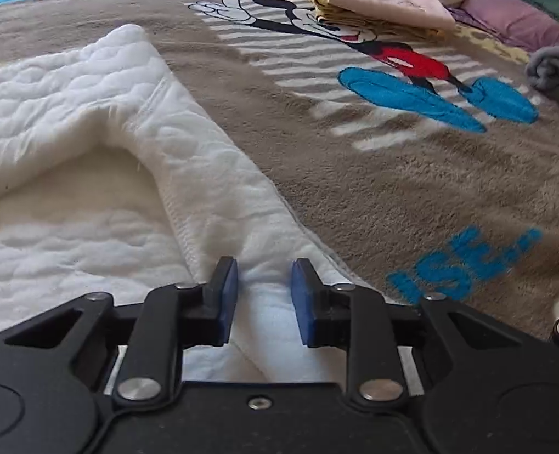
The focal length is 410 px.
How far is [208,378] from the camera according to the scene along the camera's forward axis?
12.1cm

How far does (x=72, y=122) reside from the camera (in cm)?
17.2

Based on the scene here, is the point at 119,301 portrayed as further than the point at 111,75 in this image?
No

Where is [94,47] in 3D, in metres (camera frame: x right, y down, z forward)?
(-0.122, -0.115, 0.230)

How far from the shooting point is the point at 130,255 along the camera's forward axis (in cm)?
15.2

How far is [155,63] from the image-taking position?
0.22 meters

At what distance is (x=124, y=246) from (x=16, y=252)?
47 mm

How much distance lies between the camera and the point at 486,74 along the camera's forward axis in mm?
394

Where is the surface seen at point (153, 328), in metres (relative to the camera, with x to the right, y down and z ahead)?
(-0.026, 0.021, 0.080)

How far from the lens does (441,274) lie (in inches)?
7.24

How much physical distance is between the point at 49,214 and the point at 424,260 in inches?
6.83

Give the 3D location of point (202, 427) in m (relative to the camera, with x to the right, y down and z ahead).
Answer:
(-0.011, 0.031, 0.056)

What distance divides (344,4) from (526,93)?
0.23 meters

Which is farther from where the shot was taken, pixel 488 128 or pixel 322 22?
pixel 322 22

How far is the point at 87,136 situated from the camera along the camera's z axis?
17.5 centimetres

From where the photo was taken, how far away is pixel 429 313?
0.287ft

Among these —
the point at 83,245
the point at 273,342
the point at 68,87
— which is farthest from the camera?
the point at 68,87

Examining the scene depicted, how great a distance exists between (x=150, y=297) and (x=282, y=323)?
0.05 meters

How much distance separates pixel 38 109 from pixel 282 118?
0.504ft

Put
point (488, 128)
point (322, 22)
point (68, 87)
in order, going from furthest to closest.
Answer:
point (322, 22) > point (488, 128) > point (68, 87)

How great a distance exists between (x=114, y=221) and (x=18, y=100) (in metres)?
0.10

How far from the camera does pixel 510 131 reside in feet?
0.98

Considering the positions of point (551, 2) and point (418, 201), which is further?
point (551, 2)
